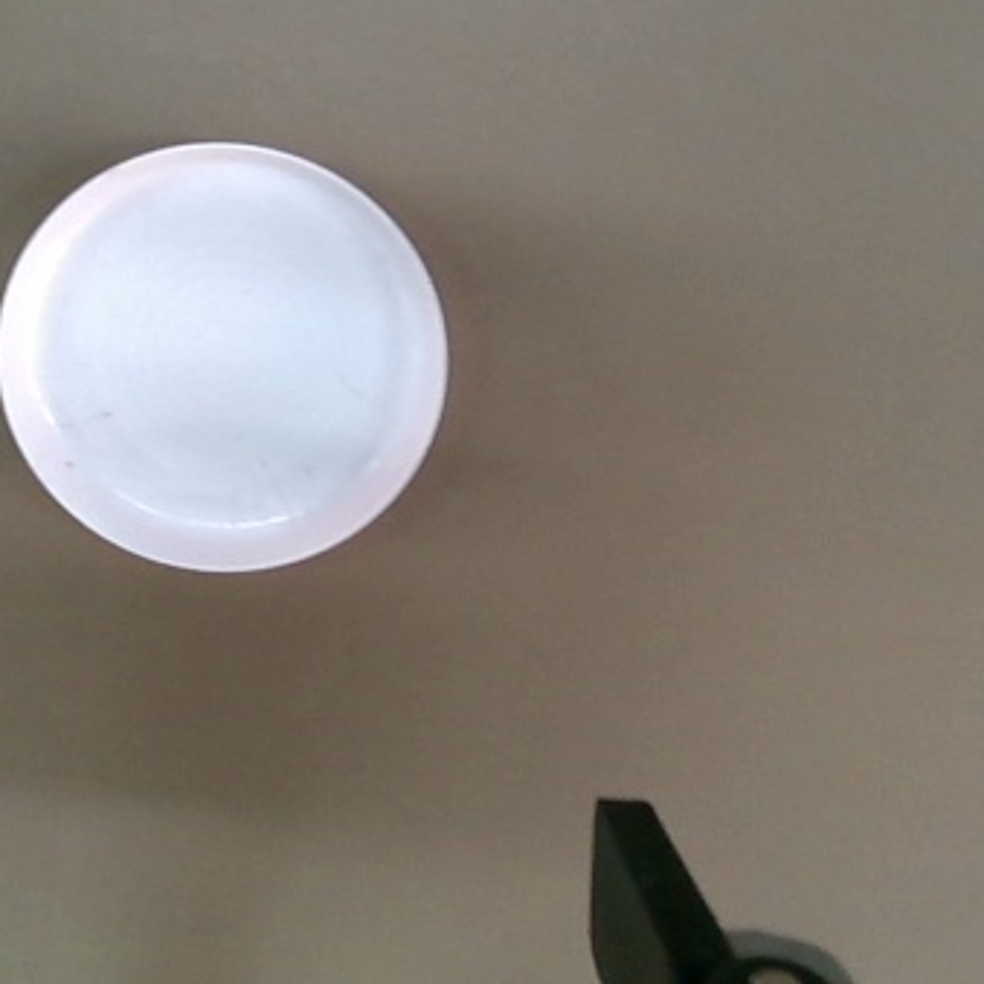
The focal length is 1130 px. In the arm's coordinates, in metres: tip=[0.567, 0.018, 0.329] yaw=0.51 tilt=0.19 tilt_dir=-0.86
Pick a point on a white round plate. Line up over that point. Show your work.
White round plate: pixel (227, 346)
Going straight down, the gripper lands at: (282, 327)
Error right in the picture ≈ -0.024 m
Error up in the picture ≈ -0.008 m
Picture right, in the arm's axes = (cos(yaw), sin(yaw)) = (cos(0.51), sin(0.51)) = (0.873, 0.488)
Picture up, in the arm's axes = (-sin(yaw), cos(yaw)) = (-0.488, 0.873)
Move = error right × picture right + error up × picture up = -0.024 × (0.873, 0.488) + (-0.008) × (-0.488, 0.873) = (-0.017, -0.019) m
Goal = tip + move = (0.567, 0.018) + (-0.017, -0.019) = (0.550, -0.001) m
Distance to move = √((-0.017)² + (-0.019)²) = 0.025 m
Lined up to begin with (within 0.02 m)? 0.025 ≥ 0.02, so no
